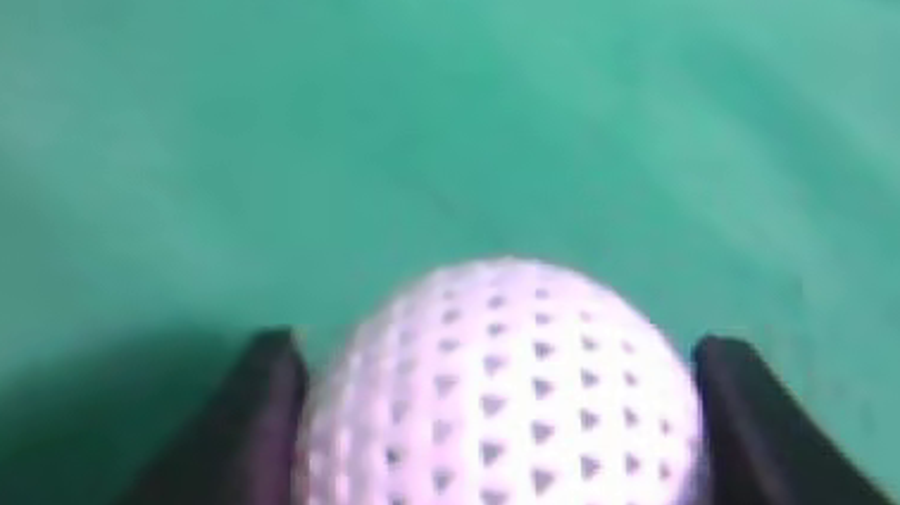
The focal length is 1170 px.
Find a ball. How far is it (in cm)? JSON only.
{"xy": [503, 468], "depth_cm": 9.3}
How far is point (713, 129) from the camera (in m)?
0.189
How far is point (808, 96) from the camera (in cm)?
18.9
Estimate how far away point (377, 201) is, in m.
0.189
